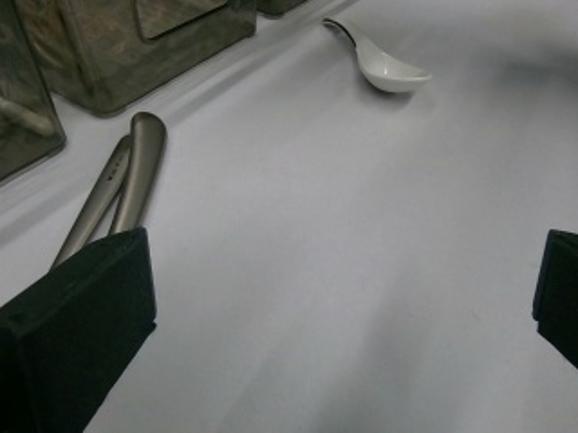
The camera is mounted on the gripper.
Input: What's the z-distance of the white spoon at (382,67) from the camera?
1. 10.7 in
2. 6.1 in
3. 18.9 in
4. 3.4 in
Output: 1.
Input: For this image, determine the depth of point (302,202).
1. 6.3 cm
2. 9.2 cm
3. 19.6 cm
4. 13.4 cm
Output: 3.
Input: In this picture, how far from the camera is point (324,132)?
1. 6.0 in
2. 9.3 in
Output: 2.
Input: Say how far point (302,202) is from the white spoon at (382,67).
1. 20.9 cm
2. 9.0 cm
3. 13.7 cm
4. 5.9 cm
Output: 3.
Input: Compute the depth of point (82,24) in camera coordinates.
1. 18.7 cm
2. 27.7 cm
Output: 1.
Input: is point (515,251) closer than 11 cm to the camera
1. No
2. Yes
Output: 1.
